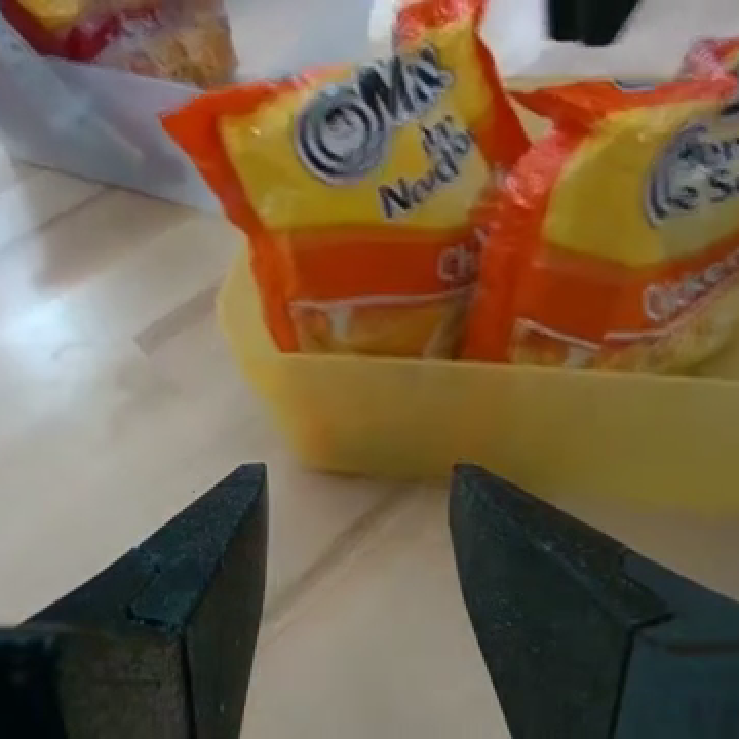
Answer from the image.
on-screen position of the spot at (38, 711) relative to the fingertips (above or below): below
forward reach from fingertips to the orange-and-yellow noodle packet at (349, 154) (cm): 6.9
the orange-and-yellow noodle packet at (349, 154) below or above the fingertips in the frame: above
